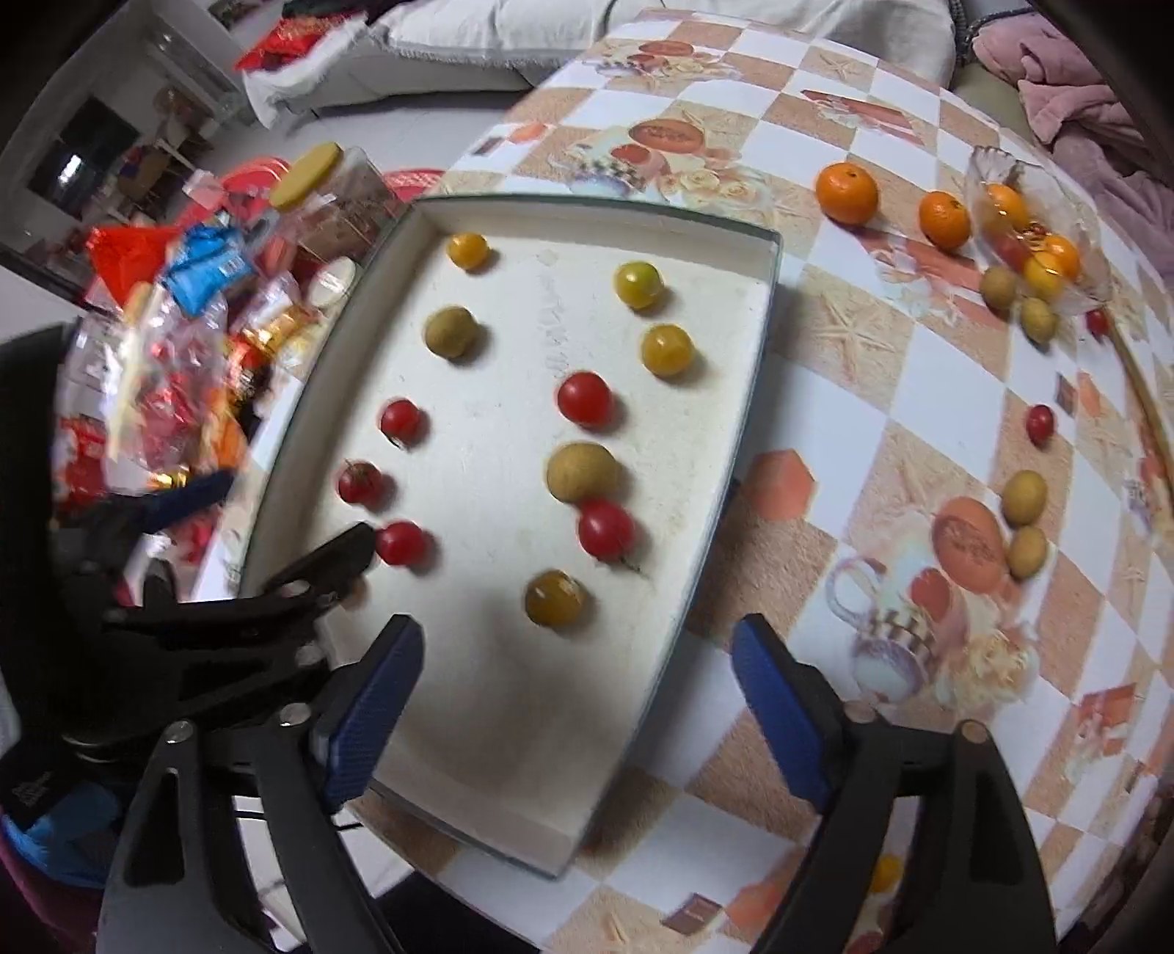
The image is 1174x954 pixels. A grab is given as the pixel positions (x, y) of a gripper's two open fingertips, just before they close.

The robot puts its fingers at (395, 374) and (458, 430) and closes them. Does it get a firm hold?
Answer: No

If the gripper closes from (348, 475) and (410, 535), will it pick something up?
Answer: No

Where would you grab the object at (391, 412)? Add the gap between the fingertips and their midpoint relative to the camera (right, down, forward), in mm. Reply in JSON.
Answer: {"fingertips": [[378, 398], [437, 455]], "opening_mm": 53, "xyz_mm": [-85, -38, 211]}

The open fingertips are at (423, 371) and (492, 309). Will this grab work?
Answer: Yes

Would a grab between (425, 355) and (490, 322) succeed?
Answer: Yes

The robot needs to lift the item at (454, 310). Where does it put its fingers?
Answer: [[422, 372], [493, 308]]

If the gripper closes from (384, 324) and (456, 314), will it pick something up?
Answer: No

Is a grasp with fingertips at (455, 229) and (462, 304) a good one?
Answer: No

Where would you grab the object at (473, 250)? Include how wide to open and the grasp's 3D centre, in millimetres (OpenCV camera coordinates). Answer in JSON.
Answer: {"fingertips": [[445, 264], [501, 254]], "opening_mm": 35, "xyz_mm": [-58, -135, 222]}

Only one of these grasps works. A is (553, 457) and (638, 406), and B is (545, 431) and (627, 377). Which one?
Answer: B

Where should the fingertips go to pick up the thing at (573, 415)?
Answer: [[542, 429], [633, 383]]

